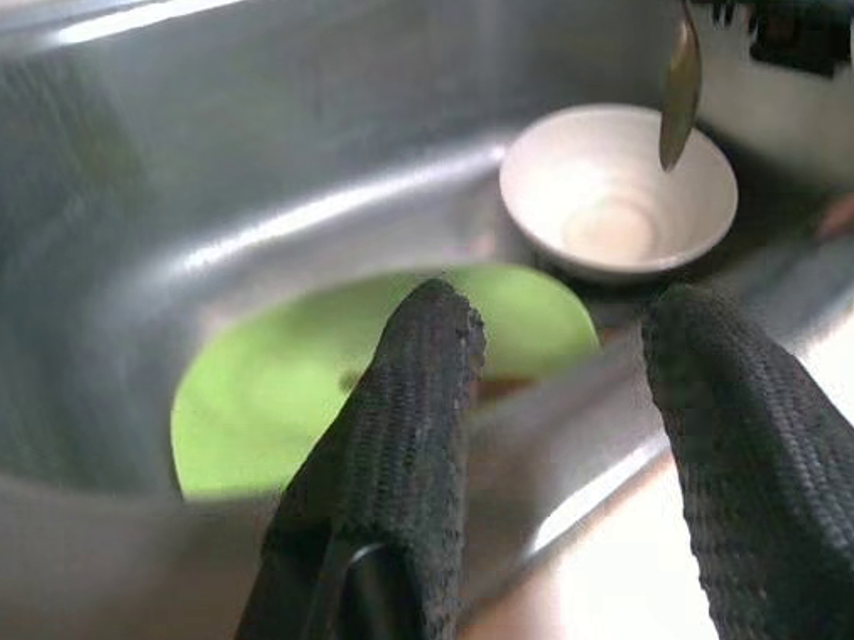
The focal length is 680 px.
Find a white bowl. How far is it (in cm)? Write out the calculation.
Position in the image: (618, 195)
Endpoints: (500, 190), (738, 190)
Size in the image = 738 - 500 = 238 px
Physical size ≈ 15.7 cm
Distance from the camera = focal length * physical size / size in the image = 680 * 15.7 / 238 = 44.9 cm
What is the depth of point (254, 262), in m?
0.447
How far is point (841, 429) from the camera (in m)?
0.067
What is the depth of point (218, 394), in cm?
36.2
